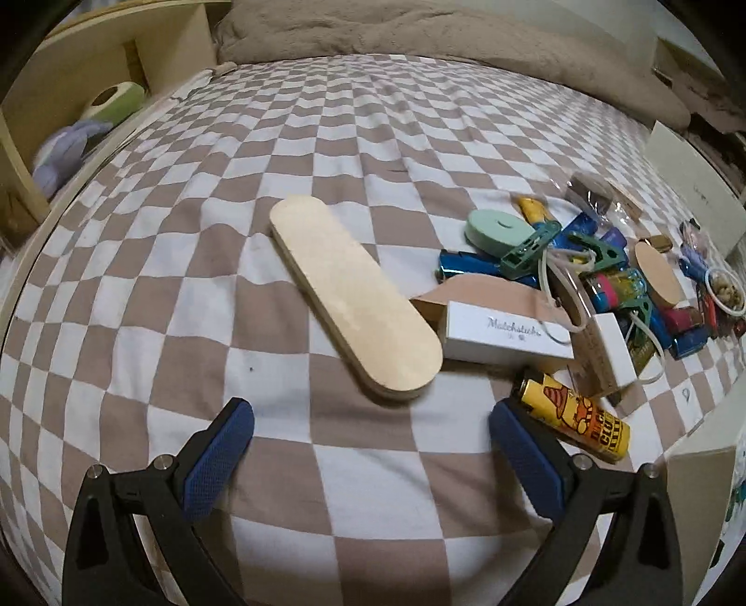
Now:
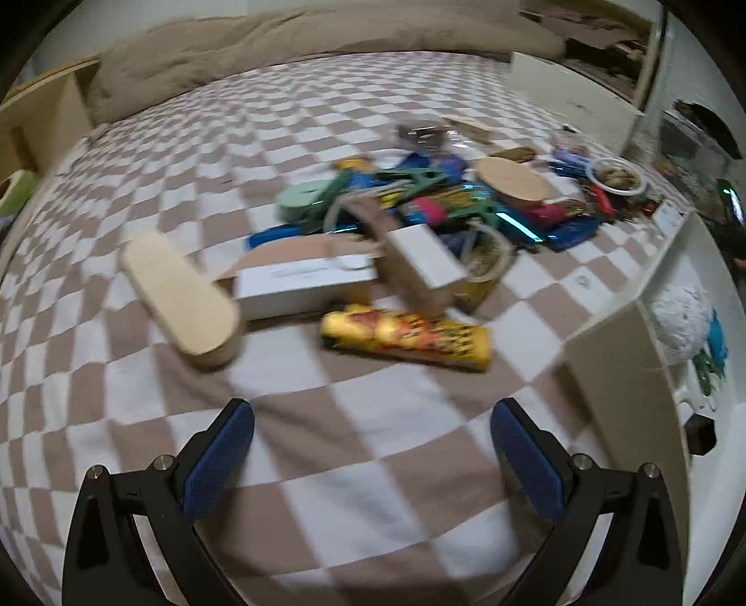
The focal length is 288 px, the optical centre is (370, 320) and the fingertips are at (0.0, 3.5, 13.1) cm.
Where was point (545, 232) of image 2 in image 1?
[673, 338]
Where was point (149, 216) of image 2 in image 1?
[299, 177]
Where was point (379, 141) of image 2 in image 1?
[548, 185]
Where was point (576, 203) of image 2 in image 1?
[694, 312]
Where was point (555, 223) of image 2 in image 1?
[681, 332]
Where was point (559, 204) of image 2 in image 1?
[684, 310]
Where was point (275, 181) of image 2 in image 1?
[456, 193]
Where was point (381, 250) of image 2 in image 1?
[577, 327]
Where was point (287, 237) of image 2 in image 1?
[490, 275]
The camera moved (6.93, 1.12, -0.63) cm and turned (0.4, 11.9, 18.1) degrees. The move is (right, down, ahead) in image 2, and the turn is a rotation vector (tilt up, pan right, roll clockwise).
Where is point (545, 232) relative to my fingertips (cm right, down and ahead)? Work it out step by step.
In image 1: (673, 338)
Lens distortion: too large to triangulate
Estimated depth ≈ 18.0 cm
Right of the camera ≈ 13.2 cm
Down from the camera ≈ -6.6 cm
From the fingertips = (right, down, depth) - fingertips = (13.2, -6.6, 18.0) - (0.0, 3.5, 13.1) = (13.2, -10.1, 4.9) cm
If I closed now, would that point be between the fingertips? no
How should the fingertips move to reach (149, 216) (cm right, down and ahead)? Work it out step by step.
In image 1: (299, 177)
Lens distortion: too large to triangulate
Estimated depth ≈ 18.5 cm
Right of the camera ≈ -19.4 cm
Down from the camera ≈ -9.1 cm
From the fingertips = (right, down, depth) - fingertips = (-19.4, -9.1, 18.5) - (0.0, 3.5, 13.1) = (-19.4, -12.6, 5.4) cm
If I closed now, would that point be between the fingertips? no
